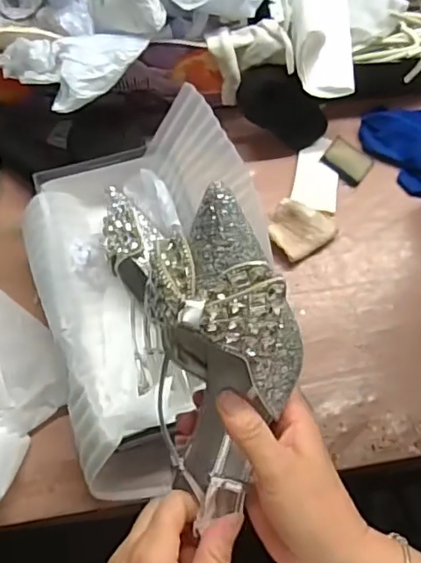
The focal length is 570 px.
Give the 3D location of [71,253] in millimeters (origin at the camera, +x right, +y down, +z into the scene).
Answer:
(-147, -30, 614)

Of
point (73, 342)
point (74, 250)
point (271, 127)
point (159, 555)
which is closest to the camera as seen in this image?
point (159, 555)

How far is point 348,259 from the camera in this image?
26.88 inches

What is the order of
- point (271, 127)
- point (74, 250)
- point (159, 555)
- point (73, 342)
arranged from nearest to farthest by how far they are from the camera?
point (159, 555)
point (73, 342)
point (74, 250)
point (271, 127)

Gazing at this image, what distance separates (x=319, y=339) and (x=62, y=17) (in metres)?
0.45

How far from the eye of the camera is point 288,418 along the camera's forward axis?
1.198 feet

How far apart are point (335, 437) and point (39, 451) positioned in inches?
12.34

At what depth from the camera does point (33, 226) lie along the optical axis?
60.0cm

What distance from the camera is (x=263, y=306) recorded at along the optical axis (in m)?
0.31

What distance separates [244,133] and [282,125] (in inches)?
2.29

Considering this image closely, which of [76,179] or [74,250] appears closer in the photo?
[74,250]

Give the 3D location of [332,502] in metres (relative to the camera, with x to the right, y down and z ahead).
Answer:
(0.072, 0.130, 0.339)

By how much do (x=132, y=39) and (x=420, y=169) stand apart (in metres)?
0.38

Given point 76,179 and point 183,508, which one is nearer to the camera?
point 183,508

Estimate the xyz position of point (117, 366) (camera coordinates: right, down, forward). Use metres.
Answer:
(-0.097, 0.089, 0.615)

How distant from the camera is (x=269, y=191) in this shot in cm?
71.0

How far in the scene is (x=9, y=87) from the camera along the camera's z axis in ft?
2.22

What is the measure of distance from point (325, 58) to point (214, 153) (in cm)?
21.2

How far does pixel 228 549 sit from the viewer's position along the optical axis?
1.162 feet

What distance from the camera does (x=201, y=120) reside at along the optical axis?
570 mm

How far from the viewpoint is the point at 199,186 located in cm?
58.9

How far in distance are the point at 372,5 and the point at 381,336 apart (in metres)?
0.39

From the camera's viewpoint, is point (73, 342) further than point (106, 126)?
No
